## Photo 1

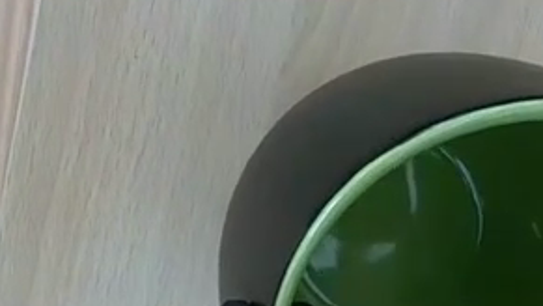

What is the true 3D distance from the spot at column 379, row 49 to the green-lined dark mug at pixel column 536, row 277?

8.6 cm.

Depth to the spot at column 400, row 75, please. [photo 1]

12.4 cm.

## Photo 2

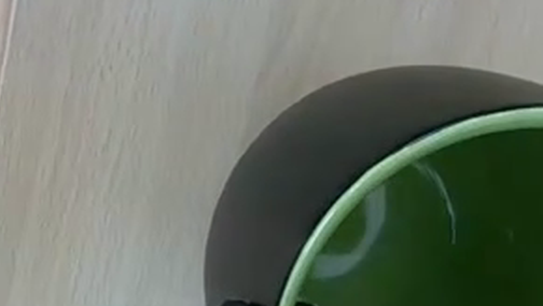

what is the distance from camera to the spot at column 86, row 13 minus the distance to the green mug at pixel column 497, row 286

2.8 cm.

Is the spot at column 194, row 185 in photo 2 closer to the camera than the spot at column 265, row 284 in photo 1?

Nope.

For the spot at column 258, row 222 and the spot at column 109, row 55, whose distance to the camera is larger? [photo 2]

The spot at column 109, row 55.

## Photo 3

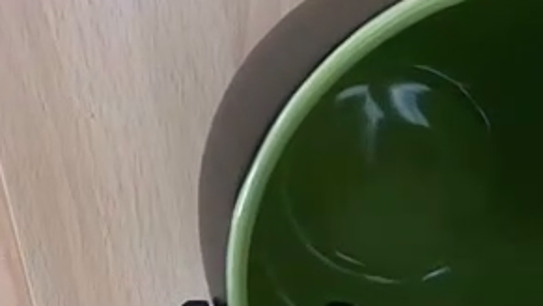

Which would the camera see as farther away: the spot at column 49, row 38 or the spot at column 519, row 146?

The spot at column 49, row 38.

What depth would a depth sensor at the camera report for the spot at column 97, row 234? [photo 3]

18.5 cm.

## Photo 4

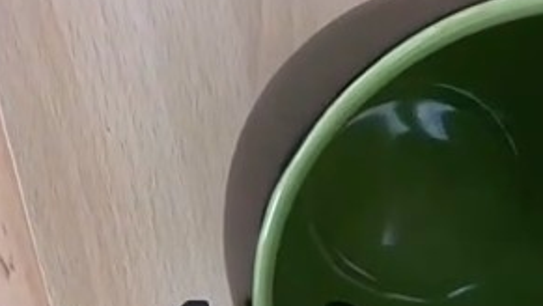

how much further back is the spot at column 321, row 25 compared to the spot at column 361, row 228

3.0 cm.

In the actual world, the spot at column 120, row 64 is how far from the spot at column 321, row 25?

6.1 cm.

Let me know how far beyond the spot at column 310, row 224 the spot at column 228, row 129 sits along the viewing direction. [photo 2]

10.4 cm.

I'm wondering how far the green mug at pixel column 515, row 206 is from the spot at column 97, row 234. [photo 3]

11.9 cm.

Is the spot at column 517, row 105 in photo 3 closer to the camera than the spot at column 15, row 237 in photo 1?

Yep.

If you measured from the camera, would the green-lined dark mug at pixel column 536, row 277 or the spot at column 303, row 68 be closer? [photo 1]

The green-lined dark mug at pixel column 536, row 277.

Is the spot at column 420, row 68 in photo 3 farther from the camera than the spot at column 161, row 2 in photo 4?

Nope.

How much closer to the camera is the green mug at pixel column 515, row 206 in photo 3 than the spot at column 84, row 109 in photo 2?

3.3 cm.

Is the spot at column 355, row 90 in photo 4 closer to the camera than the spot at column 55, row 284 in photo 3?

Yep.

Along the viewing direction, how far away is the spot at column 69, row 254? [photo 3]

18.4 cm.

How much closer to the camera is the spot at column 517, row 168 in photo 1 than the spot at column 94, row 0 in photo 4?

2.8 cm.

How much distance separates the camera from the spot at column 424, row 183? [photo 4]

15.6 cm.

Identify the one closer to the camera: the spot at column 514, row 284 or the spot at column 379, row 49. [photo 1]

The spot at column 514, row 284.

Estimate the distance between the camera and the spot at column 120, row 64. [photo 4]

18.3 cm.

